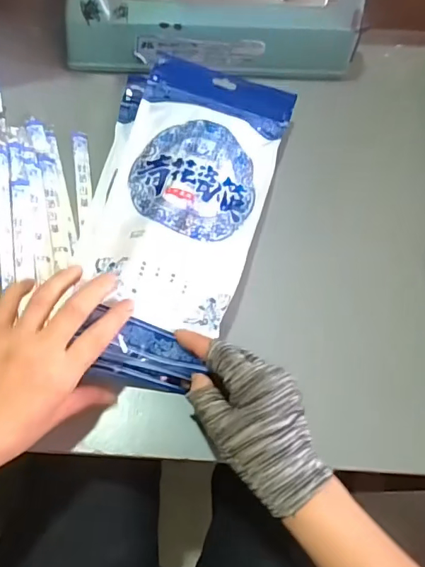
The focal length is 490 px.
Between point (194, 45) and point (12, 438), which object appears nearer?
point (12, 438)

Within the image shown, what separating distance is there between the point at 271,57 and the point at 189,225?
23.5 cm

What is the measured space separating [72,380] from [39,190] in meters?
0.21

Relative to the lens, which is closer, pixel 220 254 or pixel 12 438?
pixel 12 438

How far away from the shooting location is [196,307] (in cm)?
41.0

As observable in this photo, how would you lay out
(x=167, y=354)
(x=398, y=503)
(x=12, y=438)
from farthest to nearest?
1. (x=398, y=503)
2. (x=167, y=354)
3. (x=12, y=438)

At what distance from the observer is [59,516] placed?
44.5cm

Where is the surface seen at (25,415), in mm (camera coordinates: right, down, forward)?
(-133, 94, 327)

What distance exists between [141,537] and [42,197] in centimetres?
35.8

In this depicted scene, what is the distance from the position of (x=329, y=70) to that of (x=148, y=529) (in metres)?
0.52

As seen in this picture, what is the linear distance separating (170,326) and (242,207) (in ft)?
0.46

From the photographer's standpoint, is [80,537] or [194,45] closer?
[80,537]

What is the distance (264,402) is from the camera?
1.134 ft

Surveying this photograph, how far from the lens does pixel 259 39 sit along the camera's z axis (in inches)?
20.97

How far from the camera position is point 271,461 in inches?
13.44

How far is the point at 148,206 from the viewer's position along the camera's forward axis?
43.5 cm

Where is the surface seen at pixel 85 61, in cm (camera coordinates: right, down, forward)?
(-13.9, -23.7, 52.9)

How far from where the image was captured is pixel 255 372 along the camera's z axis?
35.1 centimetres

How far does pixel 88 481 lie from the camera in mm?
458

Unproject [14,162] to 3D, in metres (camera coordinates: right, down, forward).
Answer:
(-0.191, -0.115, 0.455)

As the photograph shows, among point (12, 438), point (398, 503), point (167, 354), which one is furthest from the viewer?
point (398, 503)

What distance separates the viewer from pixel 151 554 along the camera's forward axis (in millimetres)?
488

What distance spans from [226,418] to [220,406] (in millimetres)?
13
